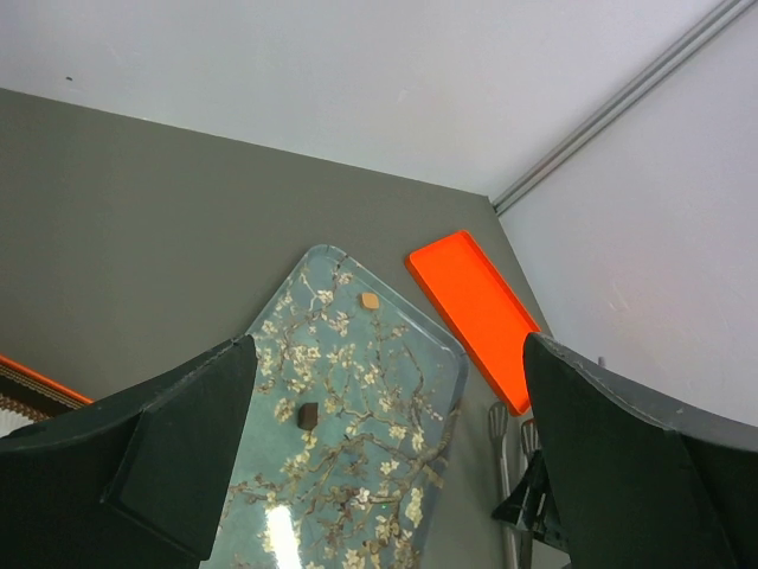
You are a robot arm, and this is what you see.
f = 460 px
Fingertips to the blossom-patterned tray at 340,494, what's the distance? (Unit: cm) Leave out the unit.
42.6

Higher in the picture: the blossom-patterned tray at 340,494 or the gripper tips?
the gripper tips

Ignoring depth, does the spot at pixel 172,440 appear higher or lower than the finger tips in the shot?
lower

